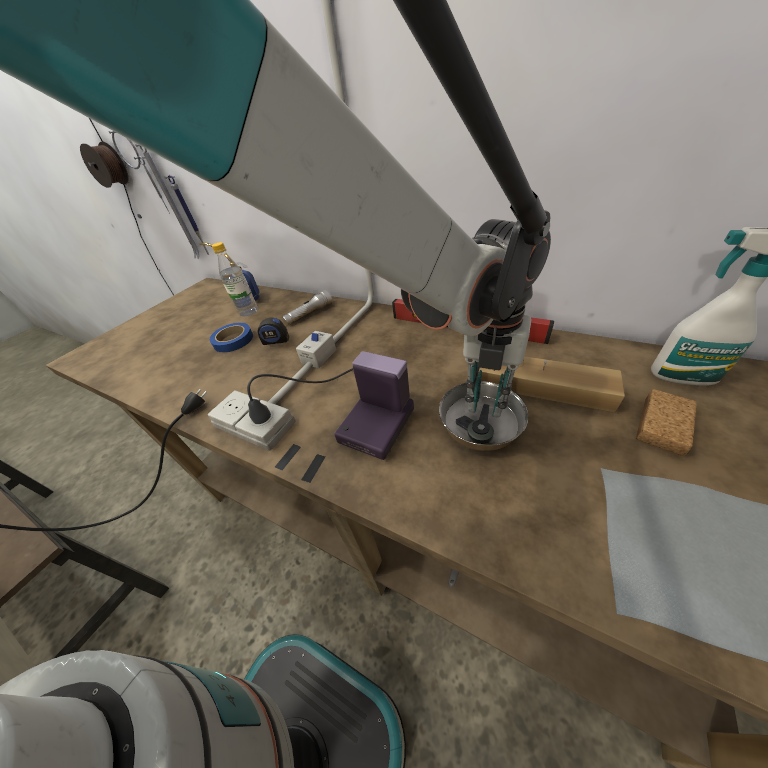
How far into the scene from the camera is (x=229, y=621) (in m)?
1.150

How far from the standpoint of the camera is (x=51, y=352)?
2.821 metres

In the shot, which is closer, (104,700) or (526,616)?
(104,700)

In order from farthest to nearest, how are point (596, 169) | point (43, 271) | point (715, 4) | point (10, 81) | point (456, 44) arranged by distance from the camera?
point (43, 271) > point (10, 81) > point (596, 169) > point (715, 4) > point (456, 44)

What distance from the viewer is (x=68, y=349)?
9.265 feet

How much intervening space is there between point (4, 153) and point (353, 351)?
1963 millimetres

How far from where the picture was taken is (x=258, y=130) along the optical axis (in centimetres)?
12.9

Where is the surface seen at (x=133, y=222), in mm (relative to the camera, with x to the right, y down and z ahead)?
(-1030, -664, 1282)

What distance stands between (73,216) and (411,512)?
2.059m

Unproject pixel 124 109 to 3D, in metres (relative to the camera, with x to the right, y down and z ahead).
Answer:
(-0.086, -0.091, 0.103)

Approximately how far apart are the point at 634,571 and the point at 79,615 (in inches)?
72.90

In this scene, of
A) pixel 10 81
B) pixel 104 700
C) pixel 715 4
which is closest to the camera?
pixel 104 700

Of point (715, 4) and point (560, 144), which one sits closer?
point (715, 4)

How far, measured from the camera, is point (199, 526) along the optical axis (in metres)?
1.435

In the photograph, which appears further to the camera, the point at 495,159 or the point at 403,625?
the point at 403,625

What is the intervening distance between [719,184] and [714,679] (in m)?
0.668

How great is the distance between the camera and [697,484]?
17.89 inches

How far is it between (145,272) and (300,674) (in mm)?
1750

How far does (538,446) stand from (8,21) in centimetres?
61.1

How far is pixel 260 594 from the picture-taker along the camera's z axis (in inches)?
47.35

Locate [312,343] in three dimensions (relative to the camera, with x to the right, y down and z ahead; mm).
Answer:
(-173, -98, 752)

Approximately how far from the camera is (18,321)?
10.423 ft

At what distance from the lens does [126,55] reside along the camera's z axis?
9.8cm
